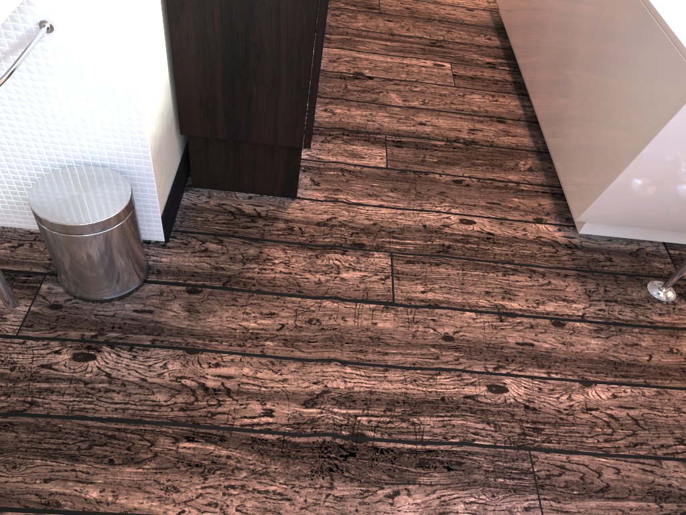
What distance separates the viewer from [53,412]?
4.23 ft

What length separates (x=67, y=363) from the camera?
137 centimetres

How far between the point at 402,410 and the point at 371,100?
136cm

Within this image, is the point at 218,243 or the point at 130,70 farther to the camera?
the point at 218,243

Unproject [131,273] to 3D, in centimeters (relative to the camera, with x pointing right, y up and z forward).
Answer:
(-52, 2, 147)

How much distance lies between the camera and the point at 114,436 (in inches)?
50.1

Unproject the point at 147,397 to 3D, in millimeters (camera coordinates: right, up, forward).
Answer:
(-441, -262, 1340)

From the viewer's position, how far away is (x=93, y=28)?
1.16 meters

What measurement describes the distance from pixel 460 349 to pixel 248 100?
855 mm

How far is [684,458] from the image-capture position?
1.42m

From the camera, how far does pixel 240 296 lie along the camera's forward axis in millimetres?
1563

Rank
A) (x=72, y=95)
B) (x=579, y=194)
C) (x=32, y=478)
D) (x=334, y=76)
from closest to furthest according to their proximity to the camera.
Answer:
(x=32, y=478)
(x=72, y=95)
(x=579, y=194)
(x=334, y=76)

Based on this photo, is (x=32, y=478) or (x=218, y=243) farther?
(x=218, y=243)

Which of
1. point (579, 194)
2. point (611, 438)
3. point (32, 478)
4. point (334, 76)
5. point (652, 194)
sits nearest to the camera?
point (32, 478)

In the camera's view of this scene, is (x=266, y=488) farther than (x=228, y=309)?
No

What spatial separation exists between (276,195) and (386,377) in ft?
2.35

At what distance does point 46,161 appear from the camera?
4.69ft

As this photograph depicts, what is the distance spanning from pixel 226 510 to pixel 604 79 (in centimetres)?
149

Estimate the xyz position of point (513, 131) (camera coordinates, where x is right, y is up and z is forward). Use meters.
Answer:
(0.66, 0.58, 2.29)

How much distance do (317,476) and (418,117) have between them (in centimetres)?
148

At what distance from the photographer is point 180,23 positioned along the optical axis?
1.40m

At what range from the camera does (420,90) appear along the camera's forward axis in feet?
7.92

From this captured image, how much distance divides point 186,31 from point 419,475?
116cm
